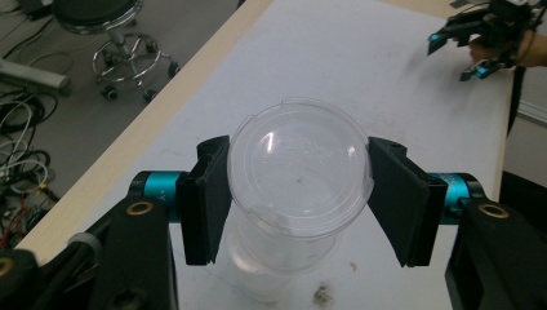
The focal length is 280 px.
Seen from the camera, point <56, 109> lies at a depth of 137.7 cm.
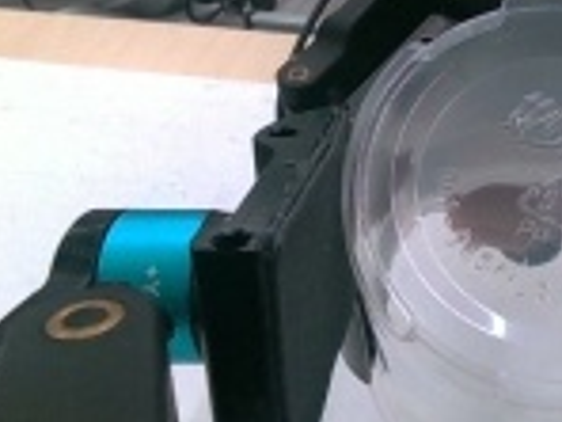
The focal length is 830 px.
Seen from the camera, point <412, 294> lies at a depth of 8.8 cm.
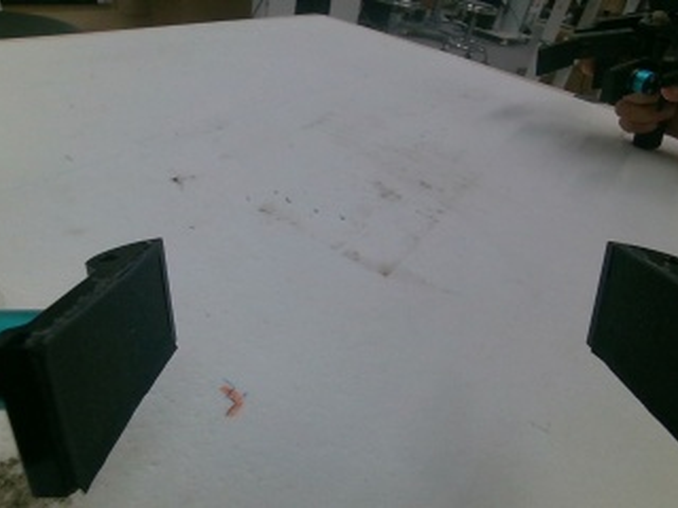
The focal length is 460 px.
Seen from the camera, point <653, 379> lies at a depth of 8.2 cm.
